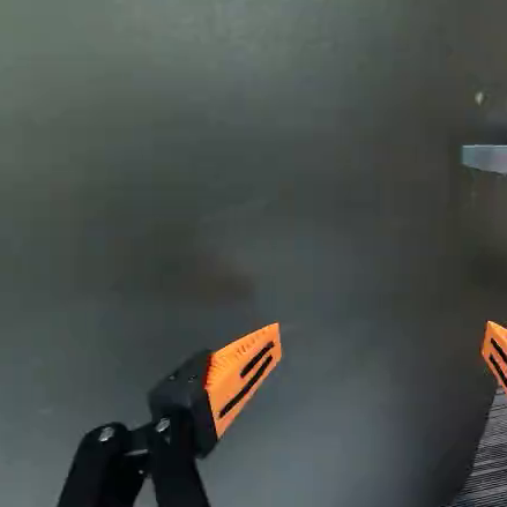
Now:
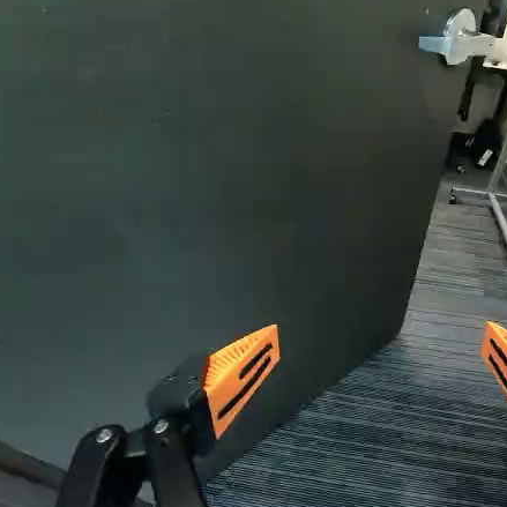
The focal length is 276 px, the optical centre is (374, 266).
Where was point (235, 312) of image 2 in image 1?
hidden
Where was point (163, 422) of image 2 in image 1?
on the gripper
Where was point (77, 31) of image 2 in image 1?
out of view
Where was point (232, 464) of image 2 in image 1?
out of view
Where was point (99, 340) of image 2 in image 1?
out of view
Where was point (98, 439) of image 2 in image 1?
on the gripper
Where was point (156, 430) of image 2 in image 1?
on the gripper
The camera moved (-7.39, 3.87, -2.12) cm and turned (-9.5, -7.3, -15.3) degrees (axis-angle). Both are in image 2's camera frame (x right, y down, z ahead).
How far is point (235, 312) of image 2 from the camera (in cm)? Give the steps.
Same point in image 1: hidden, so can't triangulate
Depth by eye ≈ 48.6 cm
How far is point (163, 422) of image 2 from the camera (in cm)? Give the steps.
Same point in image 1: it moves with the camera, so can't triangulate
Depth by eye ≈ 9.9 cm
